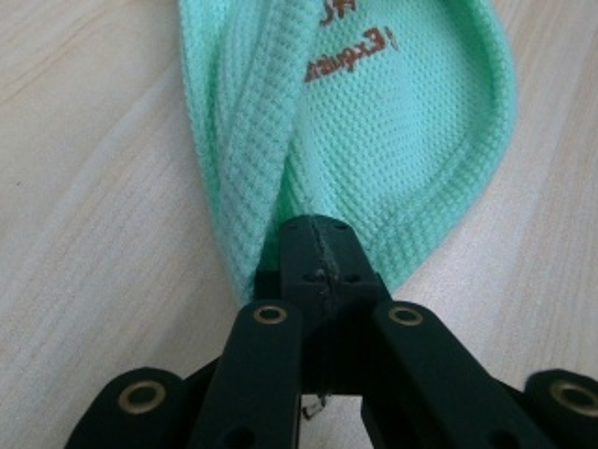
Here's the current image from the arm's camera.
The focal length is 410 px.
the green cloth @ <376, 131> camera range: 0.109 meters
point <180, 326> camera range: 0.103 meters
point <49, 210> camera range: 0.105 meters
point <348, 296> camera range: 0.076 meters
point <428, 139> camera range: 0.118 meters
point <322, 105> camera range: 0.109 meters
